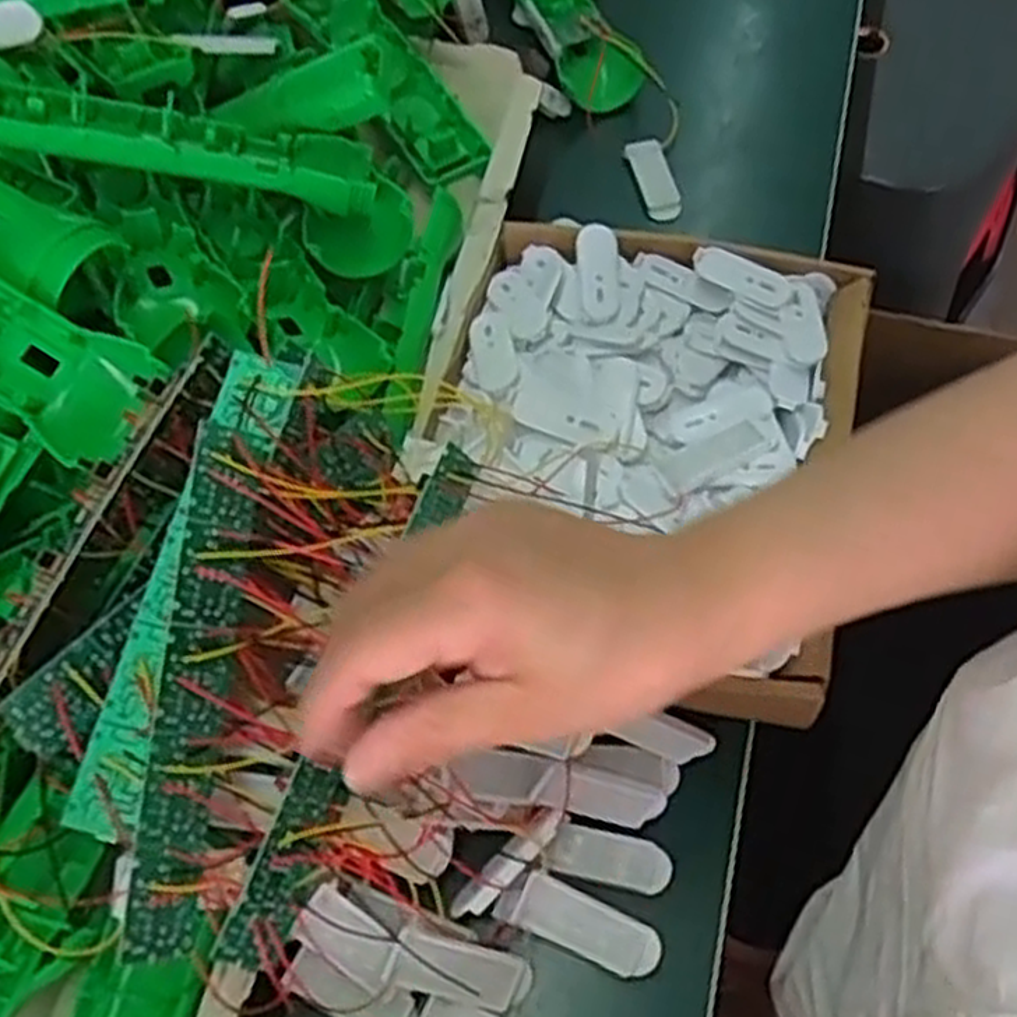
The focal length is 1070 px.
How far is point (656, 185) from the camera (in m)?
0.63
